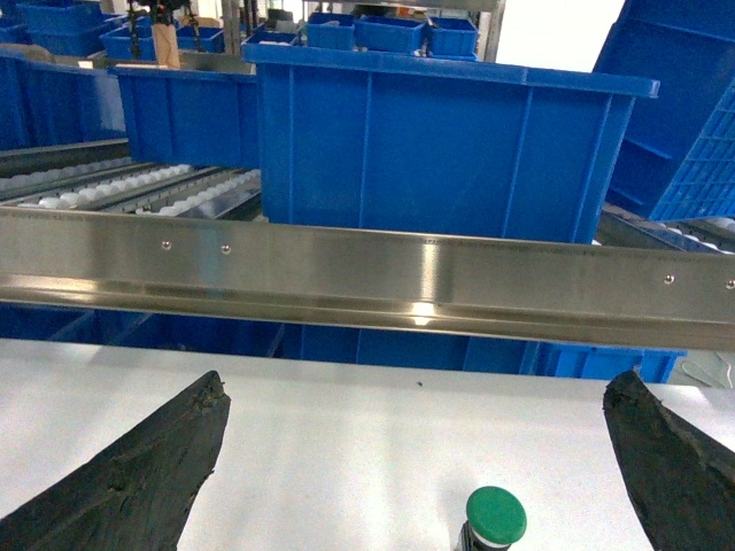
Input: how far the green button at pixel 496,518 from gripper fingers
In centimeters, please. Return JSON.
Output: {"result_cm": 22.8}
